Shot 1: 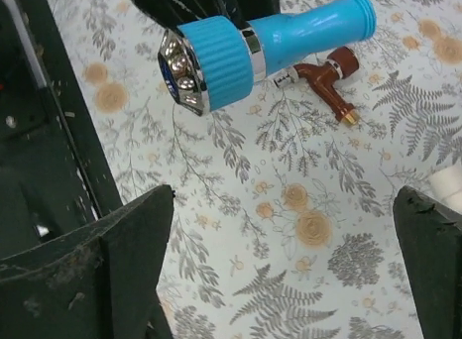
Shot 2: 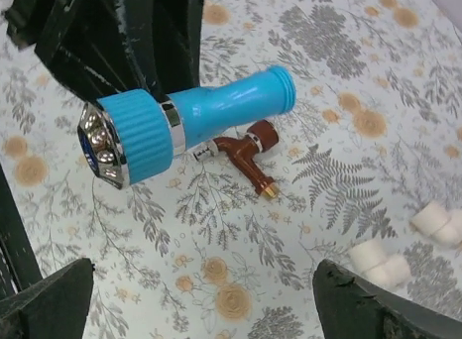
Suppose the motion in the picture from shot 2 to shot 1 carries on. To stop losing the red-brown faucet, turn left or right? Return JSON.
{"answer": "right"}
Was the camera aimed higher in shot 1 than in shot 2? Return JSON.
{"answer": "no"}
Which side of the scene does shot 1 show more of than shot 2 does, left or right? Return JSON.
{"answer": "left"}
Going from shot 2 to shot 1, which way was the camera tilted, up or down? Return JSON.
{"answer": "down"}
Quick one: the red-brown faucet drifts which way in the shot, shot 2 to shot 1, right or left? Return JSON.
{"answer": "right"}
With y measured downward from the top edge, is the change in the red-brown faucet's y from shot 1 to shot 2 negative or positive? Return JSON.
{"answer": "positive"}
